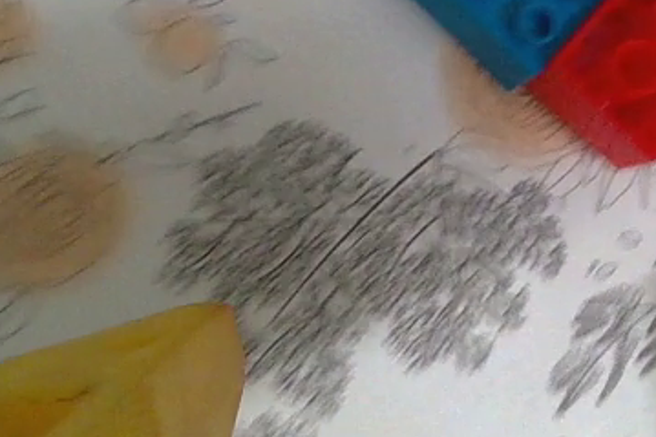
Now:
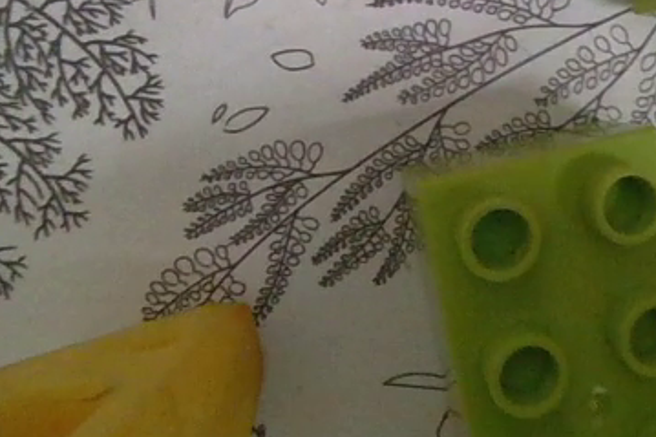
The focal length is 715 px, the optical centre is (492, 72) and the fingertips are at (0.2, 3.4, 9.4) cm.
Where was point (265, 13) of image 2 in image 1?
[618, 210]
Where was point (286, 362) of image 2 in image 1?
[620, 422]
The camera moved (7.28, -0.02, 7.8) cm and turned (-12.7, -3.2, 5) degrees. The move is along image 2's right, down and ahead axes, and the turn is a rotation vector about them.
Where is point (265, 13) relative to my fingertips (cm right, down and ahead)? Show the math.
Match in image 1: (618, 210)
Lens distortion: small
Without the rotation = (618, 210) rotated by (12.7, 3.2, -5) degrees = (662, 38)
Disparity in x = 662 - 265 = 397 px
Pixels from centre = 662 - 492 = 170 px
Depth = (focal length * move right - pixels from centre * move ahead) / disparity = (715 * 7.28 - 170 * 7.8) / 397 = (5205.2 - 1326) / 397 = 3879.2 / 397 = 9.8 cm
Right of the camera = (x - centre x) * depth / focal length = (265 - 492) * 9.8 / 715 = -3.1 cm
Down from the camera = (y - centre y) * depth / focal length = (13 - 72) * 9.8 / 715 = -0.8 cm
From the fingertips = (right, down, depth) - fingertips = (-3.1, -0.8, 9.8) - (0.2, 3.4, 9.4) = (-3.3, -4.2, 0.4) cm
Between the fingers? no
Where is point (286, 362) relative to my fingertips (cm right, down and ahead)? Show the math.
Match in image 1: (620, 422)
Lens distortion: small
Without the rotation = (620, 422) rotated by (12.7, 3.2, -5) degrees = (672, 232)
Disparity in x = 672 - 286 = 386 px
Pixels from centre = 672 - 492 = 180 px
Depth = (focal length * move right - pixels from centre * move ahead) / disparity = (715 * 7.28 - 180 * 7.8) / 386 = (5205.2 - 1404) / 386 = 3801.2 / 386 = 9.8 cm
Right of the camera = (x - centre x) * depth / focal length = (286 - 492) * 9.8 / 715 = -2.8 cm
Down from the camera = (y - centre y) * depth / focal length = (362 - 72) * 9.8 / 715 = 4.0 cm
From the fingertips = (right, down, depth) - fingertips = (-2.8, 4.0, 9.8) - (0.2, 3.4, 9.4) = (-3.0, 0.6, 0.4) cm
Between the fingers? maybe
